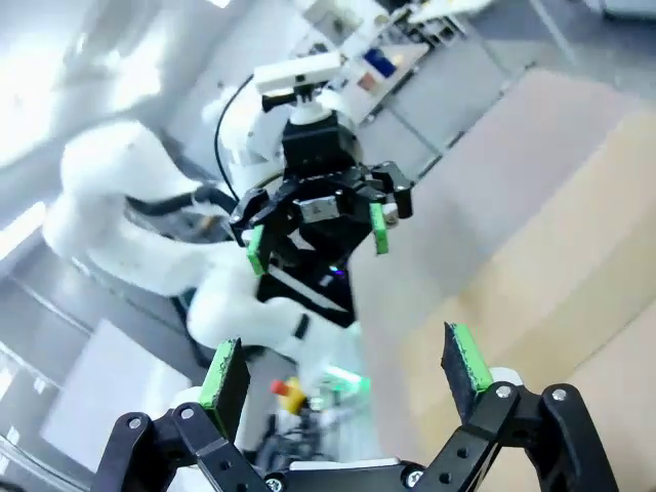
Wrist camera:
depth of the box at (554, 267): 25cm
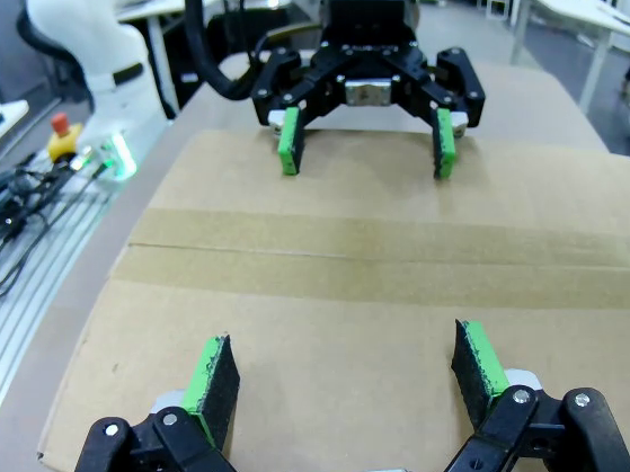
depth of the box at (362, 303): 17cm
